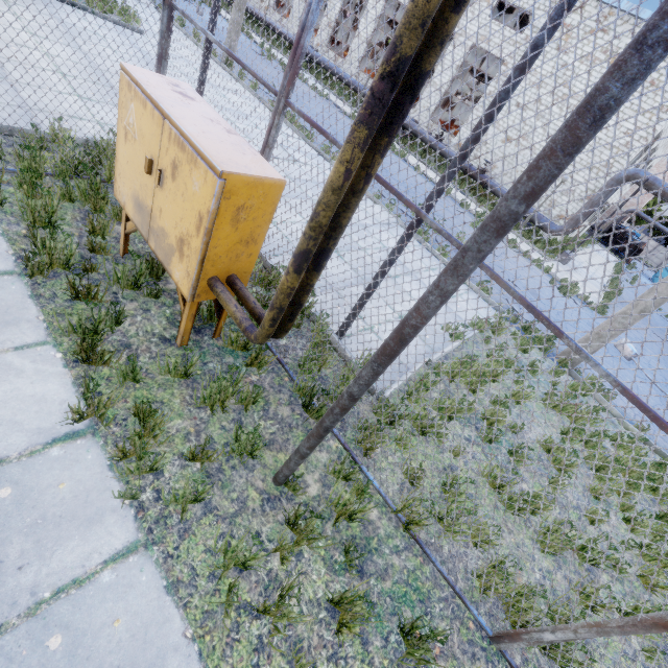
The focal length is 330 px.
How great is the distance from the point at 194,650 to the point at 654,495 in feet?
26.0

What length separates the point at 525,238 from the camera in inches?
730

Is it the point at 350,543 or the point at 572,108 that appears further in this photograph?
the point at 572,108

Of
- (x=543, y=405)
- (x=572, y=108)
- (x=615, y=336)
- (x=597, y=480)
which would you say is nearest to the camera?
(x=597, y=480)

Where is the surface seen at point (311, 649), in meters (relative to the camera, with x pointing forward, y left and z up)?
(2.45, 0.16, -2.31)

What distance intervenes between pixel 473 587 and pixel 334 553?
4.42 ft

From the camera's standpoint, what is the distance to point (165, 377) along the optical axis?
133 inches

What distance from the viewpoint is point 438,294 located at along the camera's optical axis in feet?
5.52

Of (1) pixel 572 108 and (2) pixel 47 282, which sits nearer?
(2) pixel 47 282

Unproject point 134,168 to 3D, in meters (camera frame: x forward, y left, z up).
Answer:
(3.27, 1.96, 1.62)

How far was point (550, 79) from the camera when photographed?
21375 mm

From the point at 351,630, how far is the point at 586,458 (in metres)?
5.49

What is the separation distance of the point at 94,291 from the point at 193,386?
158 cm

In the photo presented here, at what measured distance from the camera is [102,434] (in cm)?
278

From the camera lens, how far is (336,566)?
2908 mm

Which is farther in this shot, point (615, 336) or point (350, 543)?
point (615, 336)

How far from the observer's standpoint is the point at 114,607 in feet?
7.03

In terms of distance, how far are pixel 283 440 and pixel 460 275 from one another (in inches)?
103

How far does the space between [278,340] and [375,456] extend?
1.91 m

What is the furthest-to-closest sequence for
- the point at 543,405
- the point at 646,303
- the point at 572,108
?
the point at 572,108 > the point at 646,303 > the point at 543,405

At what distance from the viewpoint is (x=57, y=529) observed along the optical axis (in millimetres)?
2270

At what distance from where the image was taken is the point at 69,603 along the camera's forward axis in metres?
2.07

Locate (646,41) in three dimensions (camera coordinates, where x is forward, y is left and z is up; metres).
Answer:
(1.05, -0.98, 0.92)
